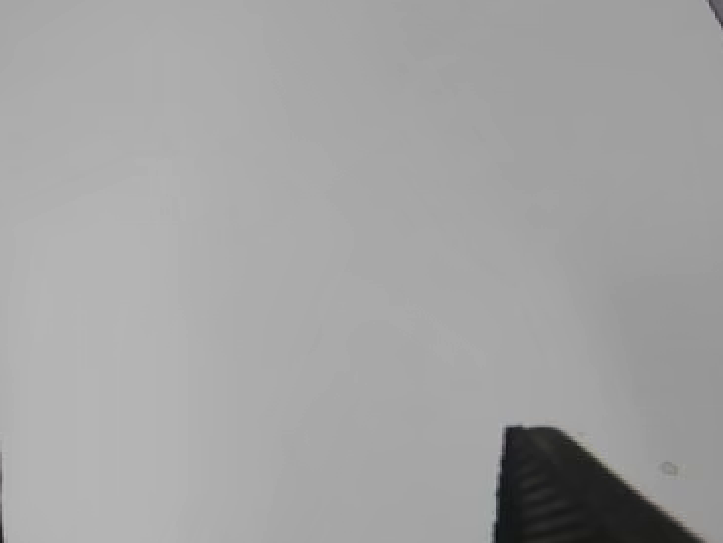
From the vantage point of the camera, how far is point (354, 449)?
1.239 ft

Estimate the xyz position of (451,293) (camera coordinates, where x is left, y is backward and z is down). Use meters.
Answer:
(-0.039, -0.429, 0.010)

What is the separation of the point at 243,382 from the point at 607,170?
210 millimetres

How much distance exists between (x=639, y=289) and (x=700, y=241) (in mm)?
43

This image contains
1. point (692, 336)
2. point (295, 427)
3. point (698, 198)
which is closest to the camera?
point (295, 427)

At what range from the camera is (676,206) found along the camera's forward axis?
47.2cm

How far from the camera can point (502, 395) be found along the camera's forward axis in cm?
39.9

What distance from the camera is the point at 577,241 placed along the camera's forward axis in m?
0.453

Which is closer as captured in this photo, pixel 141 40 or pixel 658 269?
pixel 658 269

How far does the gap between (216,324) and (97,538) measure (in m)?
0.104

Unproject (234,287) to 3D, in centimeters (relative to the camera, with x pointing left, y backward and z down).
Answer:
(5.6, -42.1, 0.7)

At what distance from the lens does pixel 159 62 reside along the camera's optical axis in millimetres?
507

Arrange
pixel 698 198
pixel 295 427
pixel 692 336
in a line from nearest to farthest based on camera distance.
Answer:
pixel 295 427 < pixel 692 336 < pixel 698 198

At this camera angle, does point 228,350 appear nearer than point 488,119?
Yes

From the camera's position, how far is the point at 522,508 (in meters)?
0.112

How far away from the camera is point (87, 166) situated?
45.7 centimetres

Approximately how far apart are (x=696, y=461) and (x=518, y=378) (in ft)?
0.238

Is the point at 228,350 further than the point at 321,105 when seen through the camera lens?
No

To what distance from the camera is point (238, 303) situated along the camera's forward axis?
0.416 metres

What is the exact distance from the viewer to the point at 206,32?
52.4 centimetres

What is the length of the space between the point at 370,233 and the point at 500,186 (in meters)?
0.070

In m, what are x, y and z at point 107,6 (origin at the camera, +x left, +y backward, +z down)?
(0.140, -0.530, -0.146)

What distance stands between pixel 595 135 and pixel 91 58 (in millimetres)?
261
